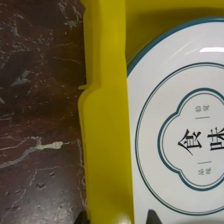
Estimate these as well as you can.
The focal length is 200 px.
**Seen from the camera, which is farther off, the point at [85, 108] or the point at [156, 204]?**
the point at [156, 204]

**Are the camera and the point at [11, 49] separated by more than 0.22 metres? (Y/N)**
N

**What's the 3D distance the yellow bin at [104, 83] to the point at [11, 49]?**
0.11 metres

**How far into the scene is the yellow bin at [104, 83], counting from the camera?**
0.08 metres

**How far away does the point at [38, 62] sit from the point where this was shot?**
0.16 metres

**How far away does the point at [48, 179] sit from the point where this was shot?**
0.17 metres

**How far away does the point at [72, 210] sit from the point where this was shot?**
0.18 metres

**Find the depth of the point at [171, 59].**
0.16 metres

